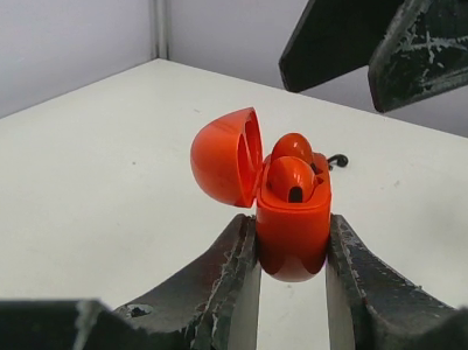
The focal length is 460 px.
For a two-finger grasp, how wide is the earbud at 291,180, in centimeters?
The earbud at 291,180: about 1.2 cm.
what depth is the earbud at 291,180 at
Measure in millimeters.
Around 117 mm.
